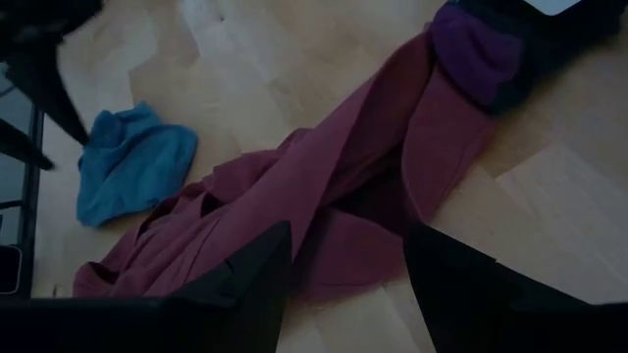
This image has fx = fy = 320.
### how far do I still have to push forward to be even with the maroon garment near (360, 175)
0.064 metres in the pointing direction.

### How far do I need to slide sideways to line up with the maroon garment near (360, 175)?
Something like 0.013 metres right.

